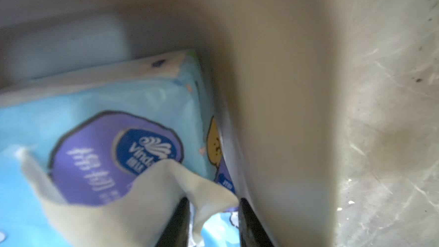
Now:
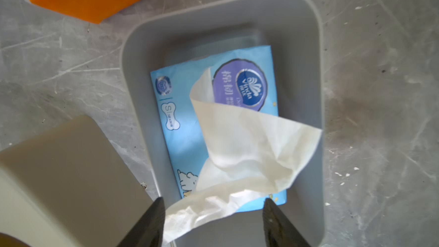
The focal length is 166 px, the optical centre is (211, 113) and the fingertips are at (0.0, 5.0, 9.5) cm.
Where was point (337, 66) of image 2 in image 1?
[351, 70]
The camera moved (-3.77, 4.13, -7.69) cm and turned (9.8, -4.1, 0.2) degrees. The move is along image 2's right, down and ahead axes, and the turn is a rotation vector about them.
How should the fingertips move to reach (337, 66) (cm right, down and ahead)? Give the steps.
Same point in image 1: (351, 70)
Lens distortion: small
Without the rotation = (351, 70) rotated by (-9.8, 4.1, -0.2) degrees = (368, 97)
Parallax in x = 368 - 337 = 31 px
Pixels from centre = 368 - 211 = 157 px
Depth = (focal length * move right - pixels from centre * move ahead) / parallax = (166 * (-3.77) - 157 * (-7.69)) / 31 = (-625.82 - (-1207.33)) / 31 = 581.51 / 31 = 18.8 cm
Right of the camera: about 14.3 cm
Down from the camera: about -5.0 cm
From the fingertips = (right, down, depth) - fingertips = (14.3, -5.0, 18.8) - (0.0, 5.0, 9.5) = (14.3, -10.0, 9.3) cm
Would closing now pinch that exact spot? no
